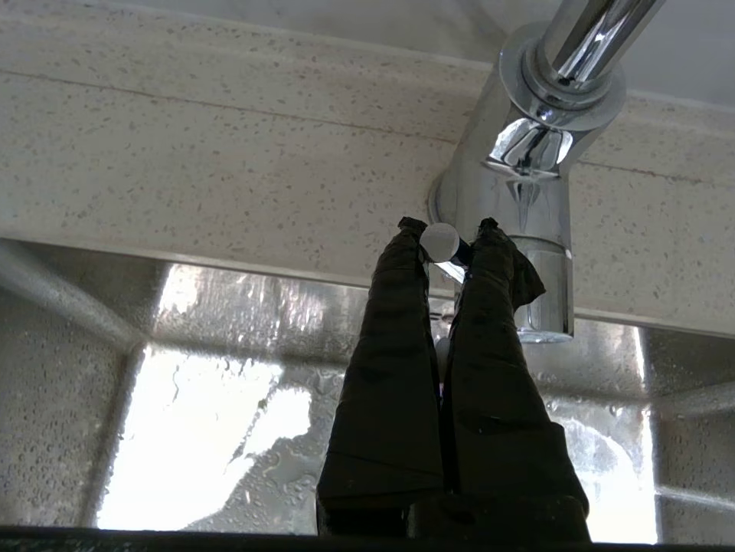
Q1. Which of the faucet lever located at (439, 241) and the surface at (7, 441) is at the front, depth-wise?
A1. Going with the faucet lever located at (439, 241).

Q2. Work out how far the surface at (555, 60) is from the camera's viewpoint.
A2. 7 inches, roughly.

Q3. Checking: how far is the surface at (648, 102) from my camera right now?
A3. Roughly 11 inches.

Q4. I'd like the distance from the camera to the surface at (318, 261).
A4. Depth: 10 inches.

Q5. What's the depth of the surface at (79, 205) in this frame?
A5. Somewhere near 10 inches.

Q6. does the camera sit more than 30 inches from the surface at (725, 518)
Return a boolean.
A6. False

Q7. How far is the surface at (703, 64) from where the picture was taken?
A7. Around 10 inches.

